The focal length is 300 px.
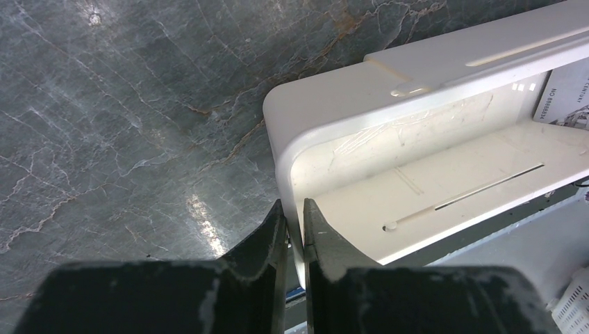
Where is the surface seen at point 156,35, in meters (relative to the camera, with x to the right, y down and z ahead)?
(-0.058, -0.053, 0.120)

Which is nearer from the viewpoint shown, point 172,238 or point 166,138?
point 166,138

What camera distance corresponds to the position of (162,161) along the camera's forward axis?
15.1 cm

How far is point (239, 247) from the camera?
88mm

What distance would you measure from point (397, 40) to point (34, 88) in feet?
0.546

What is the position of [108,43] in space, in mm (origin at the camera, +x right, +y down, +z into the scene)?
(-74, -49, 116)

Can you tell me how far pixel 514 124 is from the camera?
0.739 ft

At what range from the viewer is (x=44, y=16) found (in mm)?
105

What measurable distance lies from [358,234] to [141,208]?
0.391 ft

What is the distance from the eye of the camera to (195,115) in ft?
0.473

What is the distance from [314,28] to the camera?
14.1 centimetres

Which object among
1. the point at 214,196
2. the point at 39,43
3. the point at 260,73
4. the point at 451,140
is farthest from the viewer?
the point at 451,140

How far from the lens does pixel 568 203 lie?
37.0 cm

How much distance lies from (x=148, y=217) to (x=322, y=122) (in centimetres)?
12.1

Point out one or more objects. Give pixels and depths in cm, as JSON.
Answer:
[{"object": "printed card", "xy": [565, 94], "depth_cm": 21.4}]

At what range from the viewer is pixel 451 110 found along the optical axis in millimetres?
194

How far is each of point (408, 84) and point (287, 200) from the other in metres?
0.063

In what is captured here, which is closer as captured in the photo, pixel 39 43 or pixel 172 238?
pixel 39 43
